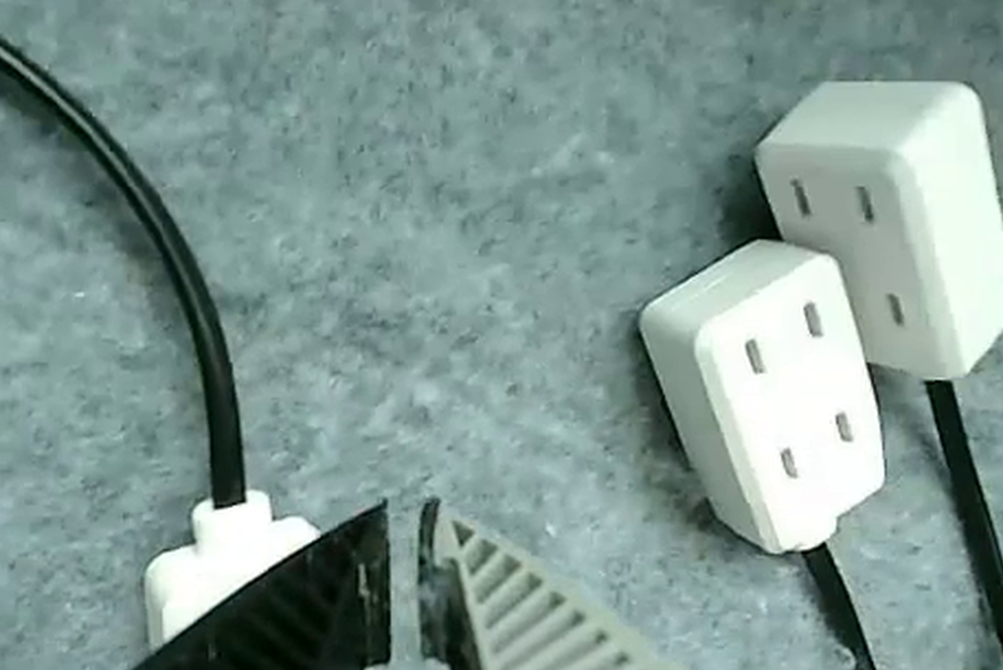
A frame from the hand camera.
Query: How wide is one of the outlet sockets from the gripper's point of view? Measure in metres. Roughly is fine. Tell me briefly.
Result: 0.03 m
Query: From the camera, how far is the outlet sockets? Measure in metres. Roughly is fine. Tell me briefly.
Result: Close to 0.17 m.
